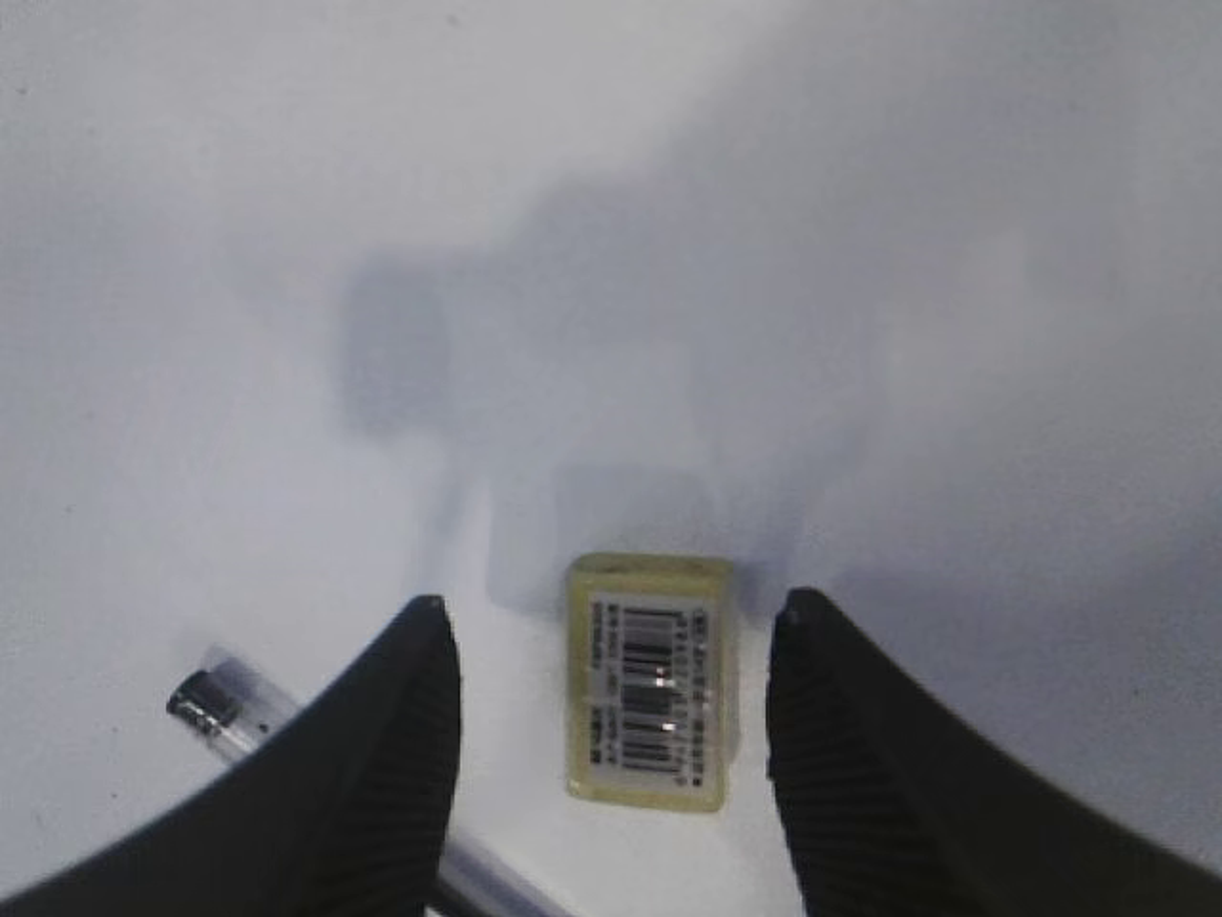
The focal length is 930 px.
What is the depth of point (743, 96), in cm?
12.8
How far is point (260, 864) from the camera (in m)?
0.065
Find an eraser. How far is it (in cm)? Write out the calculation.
Pixel: (653, 681)
Edge pixels: (652, 554), (652, 809)
Apparent size = 809 - 554 = 255 px
Actual size ≈ 3.3 cm
Distance from the camera = focal length * actual size / apparent size = 930 * 3.3 / 255 = 12.0 cm
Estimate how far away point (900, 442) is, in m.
0.126
